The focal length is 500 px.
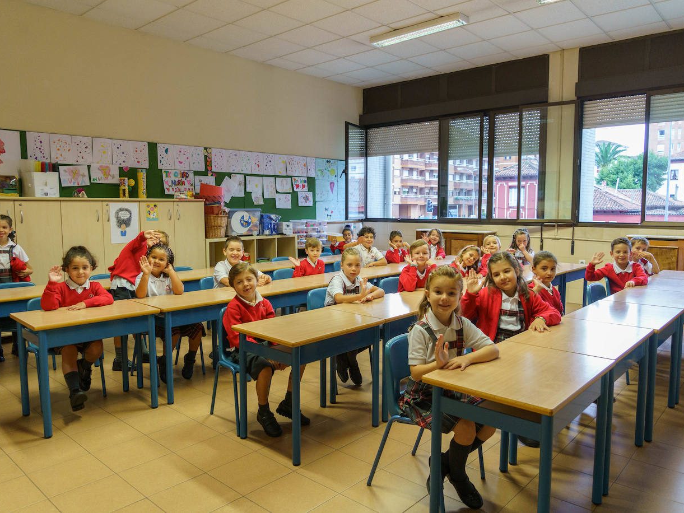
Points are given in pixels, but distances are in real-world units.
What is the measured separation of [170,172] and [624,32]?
581 centimetres

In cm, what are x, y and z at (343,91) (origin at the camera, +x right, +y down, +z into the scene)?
(2, -282, 852)

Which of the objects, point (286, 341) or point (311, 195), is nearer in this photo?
point (286, 341)

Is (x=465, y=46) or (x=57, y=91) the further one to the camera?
(x=465, y=46)

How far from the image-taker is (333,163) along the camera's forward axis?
8.43 m

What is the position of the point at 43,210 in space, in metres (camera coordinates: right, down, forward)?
(-2.92, -0.45, 4.94)

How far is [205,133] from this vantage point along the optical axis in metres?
6.63

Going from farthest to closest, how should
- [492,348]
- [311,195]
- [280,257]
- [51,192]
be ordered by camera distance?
[311,195]
[280,257]
[51,192]
[492,348]

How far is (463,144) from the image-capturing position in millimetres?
7872

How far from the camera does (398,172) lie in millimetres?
8945

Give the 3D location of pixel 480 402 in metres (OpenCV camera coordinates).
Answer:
(0.55, 0.58, 1.96)

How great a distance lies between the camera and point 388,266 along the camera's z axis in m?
5.63

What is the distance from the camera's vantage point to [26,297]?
3683mm

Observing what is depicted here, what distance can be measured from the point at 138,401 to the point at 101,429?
1.55ft

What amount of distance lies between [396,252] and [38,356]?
4.13m

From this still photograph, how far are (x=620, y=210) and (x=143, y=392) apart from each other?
6133 mm

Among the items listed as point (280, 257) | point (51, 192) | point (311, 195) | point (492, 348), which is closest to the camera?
point (492, 348)

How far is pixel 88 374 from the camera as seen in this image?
351 centimetres

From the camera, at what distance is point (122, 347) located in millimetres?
3518

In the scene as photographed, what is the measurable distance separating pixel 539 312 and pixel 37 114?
5.24 m

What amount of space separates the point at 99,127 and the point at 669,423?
235 inches

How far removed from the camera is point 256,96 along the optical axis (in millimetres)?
7177
